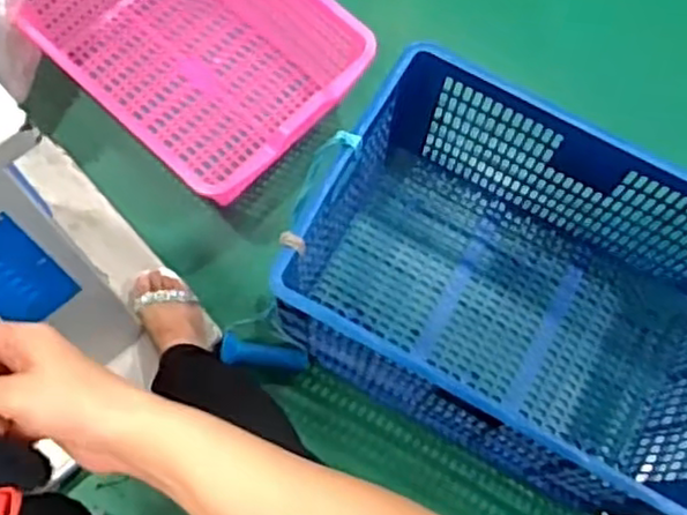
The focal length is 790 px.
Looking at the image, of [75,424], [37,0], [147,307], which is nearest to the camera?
[75,424]

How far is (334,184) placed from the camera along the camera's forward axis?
3.357ft

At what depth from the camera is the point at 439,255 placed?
4.078 feet

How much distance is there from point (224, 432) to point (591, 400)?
888mm

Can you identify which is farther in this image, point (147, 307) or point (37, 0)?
point (37, 0)

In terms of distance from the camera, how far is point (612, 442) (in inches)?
45.52

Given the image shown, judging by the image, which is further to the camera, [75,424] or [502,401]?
[502,401]

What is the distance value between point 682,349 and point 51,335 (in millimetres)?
953

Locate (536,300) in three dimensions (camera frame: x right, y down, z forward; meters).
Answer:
(0.296, 0.067, 1.210)

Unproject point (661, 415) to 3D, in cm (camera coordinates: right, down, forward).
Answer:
(45.4, 22.5, 112.4)

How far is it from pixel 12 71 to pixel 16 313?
1.716 ft

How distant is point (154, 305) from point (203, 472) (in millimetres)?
697

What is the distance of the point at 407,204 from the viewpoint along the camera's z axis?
4.097ft

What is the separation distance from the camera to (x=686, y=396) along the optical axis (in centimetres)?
108.7

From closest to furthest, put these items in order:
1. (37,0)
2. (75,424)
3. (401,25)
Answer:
(75,424)
(37,0)
(401,25)

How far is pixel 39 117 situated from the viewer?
4.398ft

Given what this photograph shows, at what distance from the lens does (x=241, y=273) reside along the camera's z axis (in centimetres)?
121.1

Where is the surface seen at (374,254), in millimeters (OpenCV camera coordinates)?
(49, -4, 1224)

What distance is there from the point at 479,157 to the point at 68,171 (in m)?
0.631

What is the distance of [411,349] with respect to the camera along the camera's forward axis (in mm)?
1208

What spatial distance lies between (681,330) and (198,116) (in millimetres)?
812

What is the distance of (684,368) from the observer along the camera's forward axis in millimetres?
1110

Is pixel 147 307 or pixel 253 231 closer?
pixel 147 307
